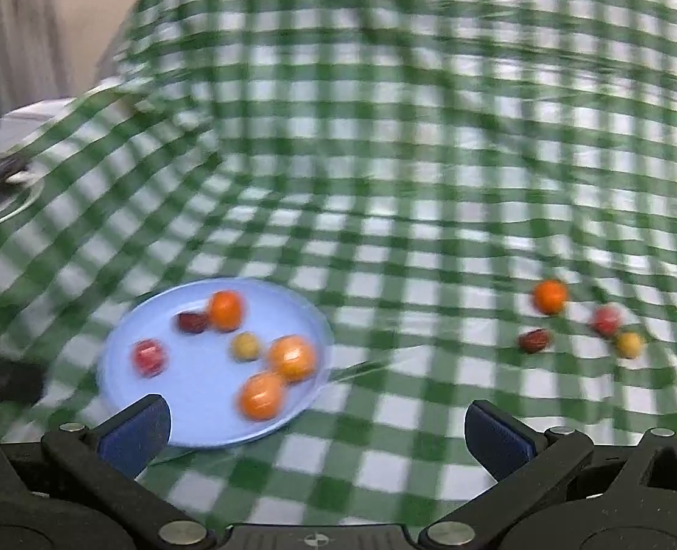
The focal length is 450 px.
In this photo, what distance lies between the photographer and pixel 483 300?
46.4 cm

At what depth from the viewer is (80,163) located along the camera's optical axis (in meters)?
0.450

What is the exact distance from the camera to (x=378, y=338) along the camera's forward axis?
0.418 m

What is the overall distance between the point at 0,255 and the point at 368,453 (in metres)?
0.362

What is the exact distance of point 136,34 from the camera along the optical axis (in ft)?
2.133

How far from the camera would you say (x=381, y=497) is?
0.285 m

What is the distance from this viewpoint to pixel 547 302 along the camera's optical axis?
439 mm

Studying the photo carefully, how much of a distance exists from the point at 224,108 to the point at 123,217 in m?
0.257

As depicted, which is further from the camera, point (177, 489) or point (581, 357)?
point (581, 357)

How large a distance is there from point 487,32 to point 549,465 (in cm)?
64.7

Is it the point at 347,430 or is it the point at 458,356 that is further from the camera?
the point at 458,356

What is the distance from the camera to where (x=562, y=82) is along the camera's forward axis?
1.850ft

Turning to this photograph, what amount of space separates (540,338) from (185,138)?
0.519m

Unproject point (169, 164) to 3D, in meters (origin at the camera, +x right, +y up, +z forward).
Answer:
(-0.230, 0.153, 0.584)

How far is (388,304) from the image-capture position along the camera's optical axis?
18.03 inches

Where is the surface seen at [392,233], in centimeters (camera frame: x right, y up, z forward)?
(6.8, 5.2, 56.6)

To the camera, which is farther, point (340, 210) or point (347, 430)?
point (340, 210)
